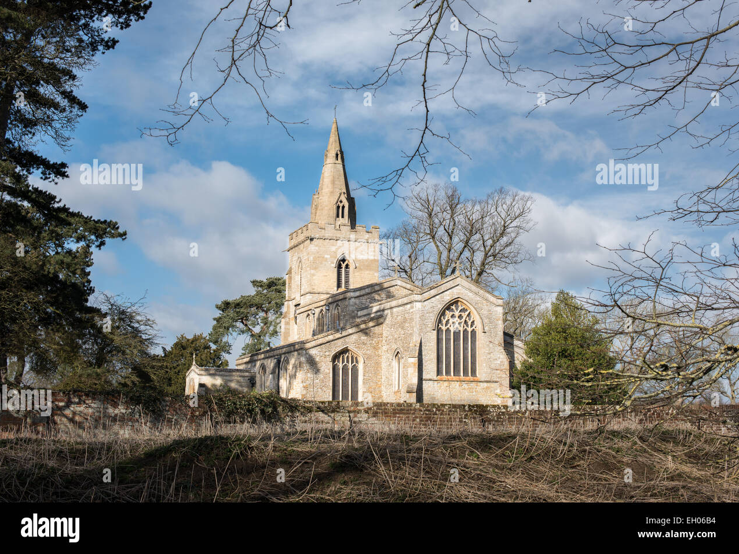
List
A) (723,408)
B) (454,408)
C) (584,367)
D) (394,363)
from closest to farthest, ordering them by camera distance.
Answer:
(584,367) → (723,408) → (454,408) → (394,363)

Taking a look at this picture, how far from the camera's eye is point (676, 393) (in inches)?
190

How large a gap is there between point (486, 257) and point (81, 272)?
24.3m

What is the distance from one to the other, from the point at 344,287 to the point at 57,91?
1205 inches

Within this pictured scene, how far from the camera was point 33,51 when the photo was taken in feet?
55.8

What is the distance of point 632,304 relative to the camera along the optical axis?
17.8 feet

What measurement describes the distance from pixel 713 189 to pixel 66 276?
24827 millimetres

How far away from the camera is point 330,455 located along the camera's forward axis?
27.0 ft

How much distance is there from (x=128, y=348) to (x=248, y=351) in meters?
29.5

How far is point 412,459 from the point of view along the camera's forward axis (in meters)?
8.03

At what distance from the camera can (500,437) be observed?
9465 mm

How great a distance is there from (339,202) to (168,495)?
41.8 metres

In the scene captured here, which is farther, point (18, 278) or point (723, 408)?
point (18, 278)

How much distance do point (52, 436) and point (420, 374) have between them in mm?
21168

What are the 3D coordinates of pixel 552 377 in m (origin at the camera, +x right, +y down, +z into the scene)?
(1.67, 0.92, 5.71)

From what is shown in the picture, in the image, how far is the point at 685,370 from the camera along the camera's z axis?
16.5 ft

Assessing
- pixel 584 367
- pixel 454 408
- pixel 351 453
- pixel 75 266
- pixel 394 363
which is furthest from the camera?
pixel 394 363

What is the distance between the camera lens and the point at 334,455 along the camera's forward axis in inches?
322

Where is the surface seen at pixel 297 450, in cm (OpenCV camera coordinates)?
(-97, 234, 841)

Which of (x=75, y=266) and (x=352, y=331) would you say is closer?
(x=75, y=266)

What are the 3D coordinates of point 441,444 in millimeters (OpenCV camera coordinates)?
(1011, 2374, 8846)

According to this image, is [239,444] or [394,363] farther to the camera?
[394,363]

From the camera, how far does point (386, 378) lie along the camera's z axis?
31736mm
